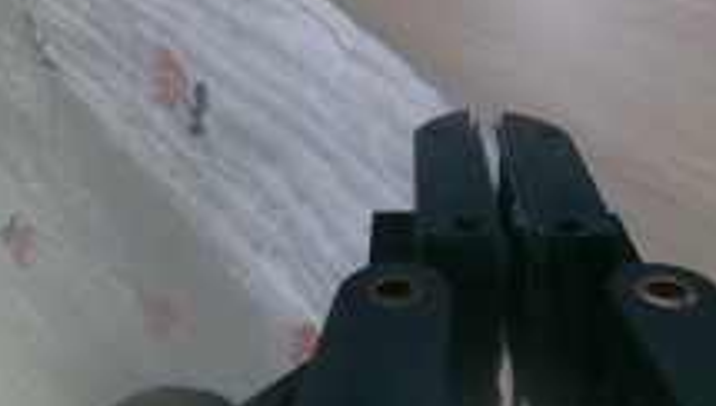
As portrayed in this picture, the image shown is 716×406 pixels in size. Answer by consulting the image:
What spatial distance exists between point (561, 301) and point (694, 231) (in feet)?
0.713

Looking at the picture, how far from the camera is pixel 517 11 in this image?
1.195 feet

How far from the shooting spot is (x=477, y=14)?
1.206 ft

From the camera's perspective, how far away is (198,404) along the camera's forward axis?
0.062 m

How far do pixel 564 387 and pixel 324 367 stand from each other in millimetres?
31

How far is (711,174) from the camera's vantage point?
280mm

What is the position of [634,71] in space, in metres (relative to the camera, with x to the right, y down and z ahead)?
(0.128, -0.061, 0.322)

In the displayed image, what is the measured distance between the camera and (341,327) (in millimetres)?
66

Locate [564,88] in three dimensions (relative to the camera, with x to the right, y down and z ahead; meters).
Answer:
(0.095, -0.053, 0.325)

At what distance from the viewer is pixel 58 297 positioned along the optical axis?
30.0 cm

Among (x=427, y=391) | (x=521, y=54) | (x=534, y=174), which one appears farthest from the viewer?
(x=521, y=54)

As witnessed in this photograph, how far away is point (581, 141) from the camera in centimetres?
30.4

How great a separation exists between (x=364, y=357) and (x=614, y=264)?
30 millimetres

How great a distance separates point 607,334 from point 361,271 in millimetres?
25

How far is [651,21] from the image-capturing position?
34.1cm

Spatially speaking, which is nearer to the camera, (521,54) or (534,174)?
(534,174)

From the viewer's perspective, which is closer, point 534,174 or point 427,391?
point 427,391

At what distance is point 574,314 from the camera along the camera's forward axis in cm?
7.7

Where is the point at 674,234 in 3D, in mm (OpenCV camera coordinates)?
(120, 12, 268)

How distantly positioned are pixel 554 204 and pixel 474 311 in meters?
0.015

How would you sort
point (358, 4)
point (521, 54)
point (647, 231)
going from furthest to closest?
point (358, 4) → point (521, 54) → point (647, 231)

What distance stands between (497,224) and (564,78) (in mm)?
268
